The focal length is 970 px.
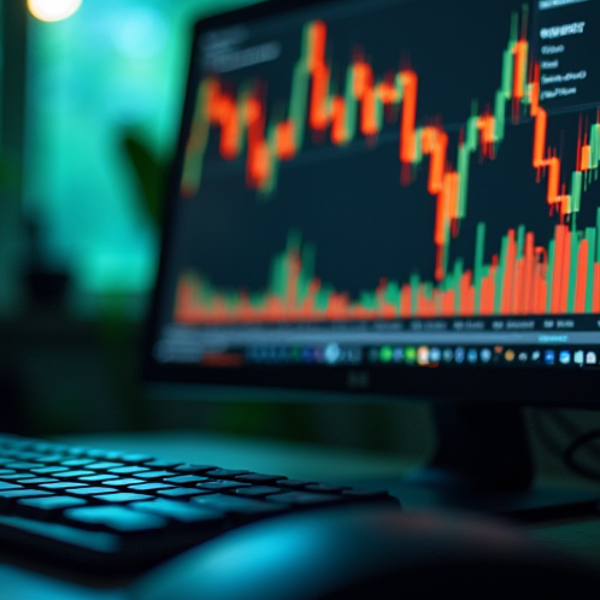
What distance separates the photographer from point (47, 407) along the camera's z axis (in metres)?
2.08

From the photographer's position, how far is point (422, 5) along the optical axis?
34.6 inches

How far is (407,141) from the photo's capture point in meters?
0.87

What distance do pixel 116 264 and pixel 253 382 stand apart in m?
1.65

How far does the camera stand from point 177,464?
2.18ft

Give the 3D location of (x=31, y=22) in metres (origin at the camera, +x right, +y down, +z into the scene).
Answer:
(-0.73, -0.76, 2.66)

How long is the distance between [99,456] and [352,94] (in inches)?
16.7

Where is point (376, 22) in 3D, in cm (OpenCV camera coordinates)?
(7, -26, 92)

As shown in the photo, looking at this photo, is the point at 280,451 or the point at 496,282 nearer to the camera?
the point at 496,282

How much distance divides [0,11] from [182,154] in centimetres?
183

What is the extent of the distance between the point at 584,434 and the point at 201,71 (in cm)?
56

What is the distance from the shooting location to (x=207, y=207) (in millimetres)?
1055

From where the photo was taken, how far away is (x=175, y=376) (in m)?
1.02

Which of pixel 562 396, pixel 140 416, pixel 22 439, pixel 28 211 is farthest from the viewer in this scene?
pixel 28 211

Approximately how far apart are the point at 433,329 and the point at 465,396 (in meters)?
0.07

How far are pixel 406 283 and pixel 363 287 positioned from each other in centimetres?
5

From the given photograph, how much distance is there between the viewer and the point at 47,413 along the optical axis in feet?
6.62

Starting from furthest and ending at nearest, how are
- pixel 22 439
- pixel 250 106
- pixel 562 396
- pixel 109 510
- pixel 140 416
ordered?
pixel 140 416, pixel 250 106, pixel 22 439, pixel 562 396, pixel 109 510

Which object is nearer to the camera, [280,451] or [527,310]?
[527,310]

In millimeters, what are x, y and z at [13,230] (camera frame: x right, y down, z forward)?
(-780, -189, 2637)

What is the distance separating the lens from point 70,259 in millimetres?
2395

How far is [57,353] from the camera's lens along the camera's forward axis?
7.38 ft

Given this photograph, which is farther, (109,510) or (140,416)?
(140,416)
